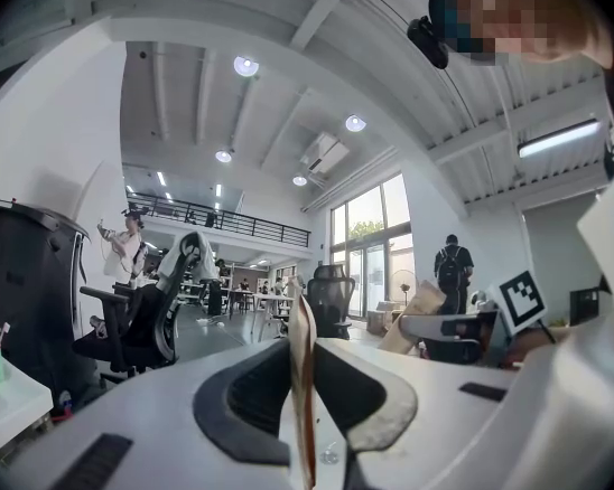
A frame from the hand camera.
From the viewpoint of this photo, the spot at pixel <379, 267> is 4.5 m away.
Measured from the camera, the spot at pixel <187, 197> is 5.9 m away.
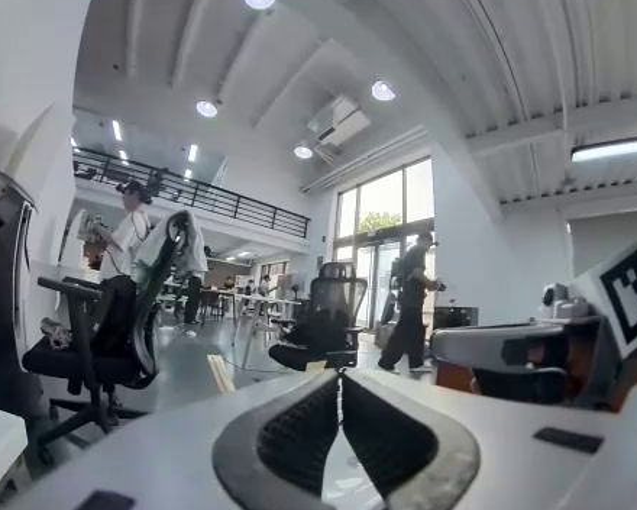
From the viewpoint of this photo, the spot at pixel <188, 119> is 5.1 m away.
Measured from the camera, the spot at pixel <513, 181> is 2.3 m away.
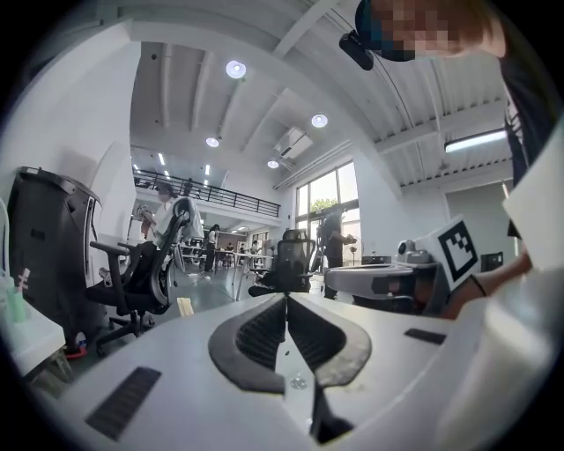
From the viewpoint of this photo, the spot at pixel <379, 238> is 3.1 m away.
Measured from the camera, the spot at pixel <223, 172> is 6.1 m away.
